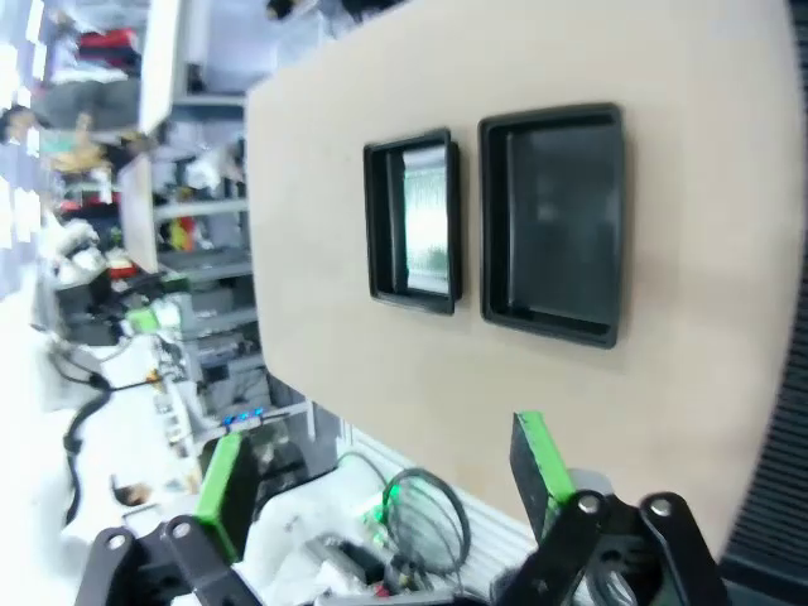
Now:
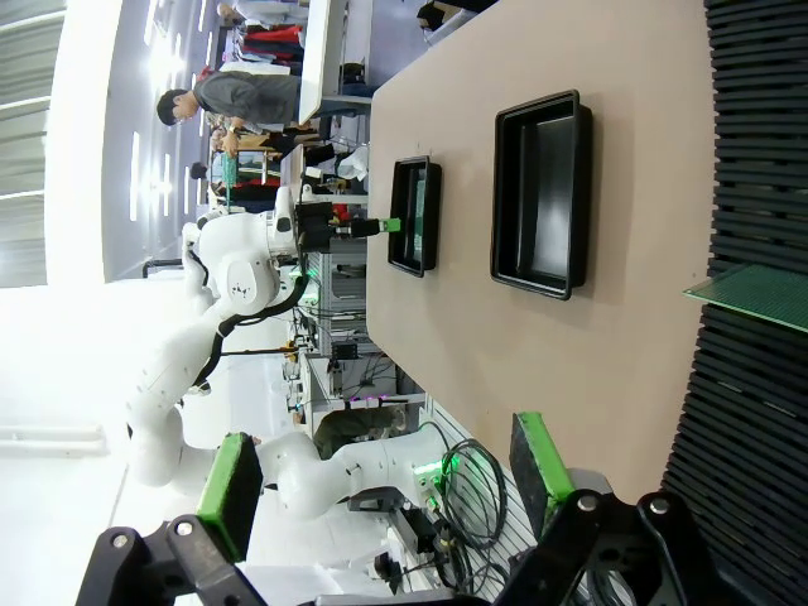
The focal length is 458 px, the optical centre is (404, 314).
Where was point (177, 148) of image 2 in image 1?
[14, 170]
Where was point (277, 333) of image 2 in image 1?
[140, 364]
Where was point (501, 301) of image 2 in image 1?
[484, 339]
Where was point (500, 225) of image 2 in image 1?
[490, 256]
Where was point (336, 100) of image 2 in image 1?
[185, 103]
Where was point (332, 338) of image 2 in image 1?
[200, 362]
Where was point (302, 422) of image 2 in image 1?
[184, 455]
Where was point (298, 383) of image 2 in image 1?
[173, 415]
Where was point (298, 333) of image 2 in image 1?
[161, 361]
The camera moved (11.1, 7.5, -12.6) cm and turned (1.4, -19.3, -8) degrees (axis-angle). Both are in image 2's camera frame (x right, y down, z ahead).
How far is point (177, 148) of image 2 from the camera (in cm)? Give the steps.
Same point in image 1: (14, 170)
Lens distortion: too large to triangulate
Depth ≈ 536.5 cm
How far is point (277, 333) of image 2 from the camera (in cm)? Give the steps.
Same point in image 1: (140, 364)
Lens distortion: too large to triangulate
Depth ≈ 308.6 cm
